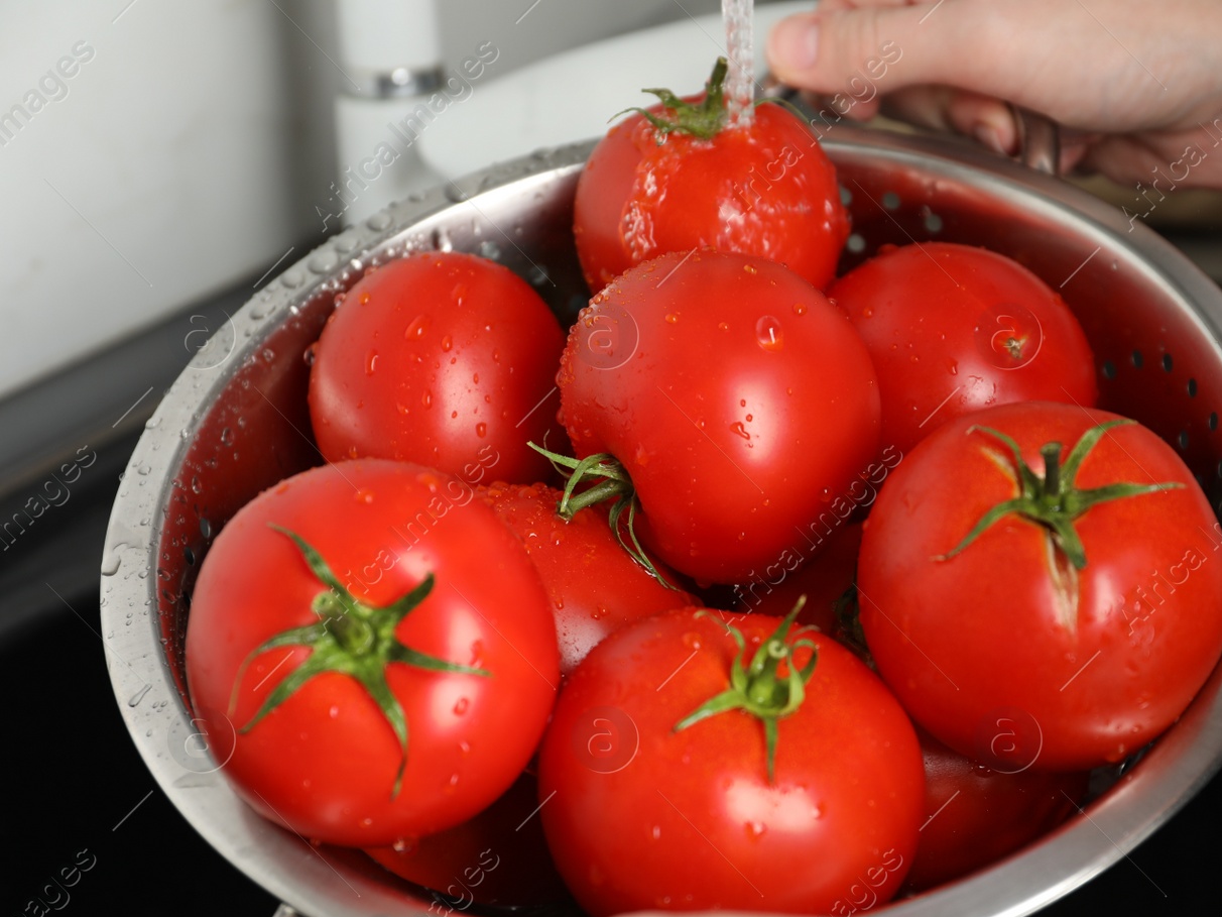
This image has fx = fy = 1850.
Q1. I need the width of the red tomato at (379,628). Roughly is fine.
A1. around 68 mm

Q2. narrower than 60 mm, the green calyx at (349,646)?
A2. yes

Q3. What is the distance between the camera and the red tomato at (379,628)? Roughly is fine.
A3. around 322 mm

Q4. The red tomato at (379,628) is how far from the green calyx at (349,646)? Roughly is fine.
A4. around 6 mm

